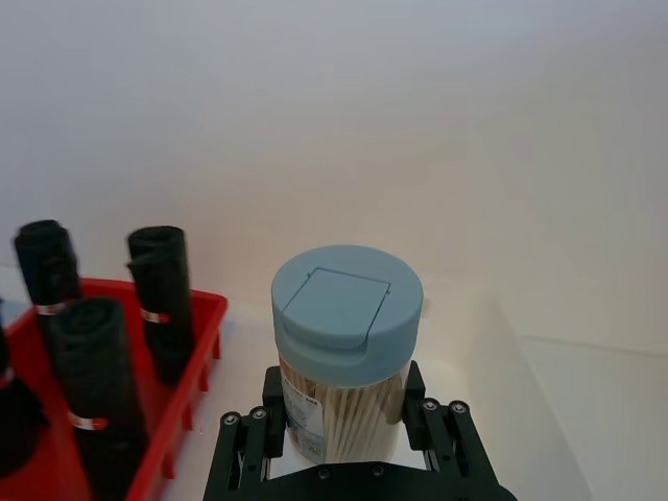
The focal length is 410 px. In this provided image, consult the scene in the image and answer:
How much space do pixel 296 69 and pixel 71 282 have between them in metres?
0.29

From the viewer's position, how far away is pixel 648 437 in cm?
42.7

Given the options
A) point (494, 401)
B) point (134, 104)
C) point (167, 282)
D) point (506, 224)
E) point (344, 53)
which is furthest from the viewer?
point (506, 224)

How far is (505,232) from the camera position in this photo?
1.594 ft

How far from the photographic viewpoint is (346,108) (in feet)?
1.42

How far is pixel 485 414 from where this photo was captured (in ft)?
1.28

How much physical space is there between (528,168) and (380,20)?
22.2 cm

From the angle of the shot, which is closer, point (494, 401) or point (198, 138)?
point (494, 401)

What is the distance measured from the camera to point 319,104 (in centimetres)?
43.3

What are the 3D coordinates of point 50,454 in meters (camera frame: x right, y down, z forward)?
(-0.235, 0.170, 0.339)

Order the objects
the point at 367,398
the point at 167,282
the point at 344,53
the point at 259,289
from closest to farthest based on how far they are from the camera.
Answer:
the point at 367,398 < the point at 167,282 < the point at 344,53 < the point at 259,289

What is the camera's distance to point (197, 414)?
1.283ft

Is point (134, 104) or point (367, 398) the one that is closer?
point (367, 398)

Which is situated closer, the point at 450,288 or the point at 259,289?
the point at 450,288

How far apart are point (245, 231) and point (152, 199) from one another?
0.384 ft

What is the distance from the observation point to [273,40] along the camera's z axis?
16.04 inches

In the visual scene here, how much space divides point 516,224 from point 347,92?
0.25 meters

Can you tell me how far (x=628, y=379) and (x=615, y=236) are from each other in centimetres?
17.9

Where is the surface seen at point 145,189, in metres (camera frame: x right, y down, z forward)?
(-0.224, -0.074, 0.490)

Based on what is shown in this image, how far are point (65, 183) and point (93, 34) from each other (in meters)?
0.18

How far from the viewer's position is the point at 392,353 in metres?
0.12

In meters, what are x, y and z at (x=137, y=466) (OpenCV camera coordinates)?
(-0.143, 0.158, 0.298)

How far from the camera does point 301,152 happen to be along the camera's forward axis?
0.46 metres
